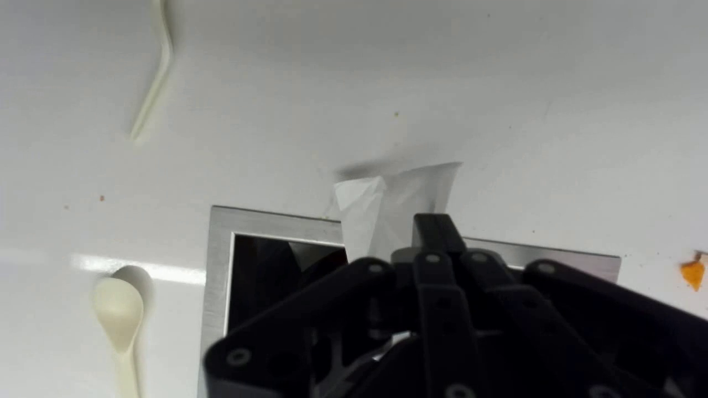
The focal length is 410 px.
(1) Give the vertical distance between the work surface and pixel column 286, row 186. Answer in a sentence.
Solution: Measured up from the work surface, pixel column 286, row 186 is at 0.0 cm.
